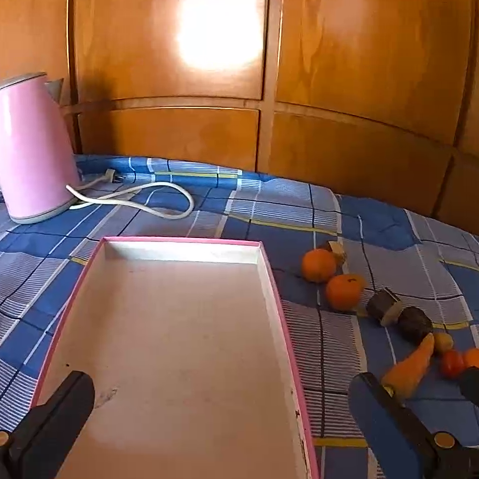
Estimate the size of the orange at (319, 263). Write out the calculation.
True size ≈ 3.9 cm
Edge pixels: (319, 248), (319, 282)
Size in the image = 282 - 248 = 34 px
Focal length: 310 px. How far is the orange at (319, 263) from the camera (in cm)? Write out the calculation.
Depth = focal length * true size / size in the image = 310 * 3.9 / 34 = 35.6 cm
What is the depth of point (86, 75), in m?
0.452
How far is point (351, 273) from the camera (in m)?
0.367
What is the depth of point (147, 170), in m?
0.555
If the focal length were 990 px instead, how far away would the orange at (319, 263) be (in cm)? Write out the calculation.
Depth = focal length * true size / size in the image = 990 * 3.9 / 34 = 113.6 cm
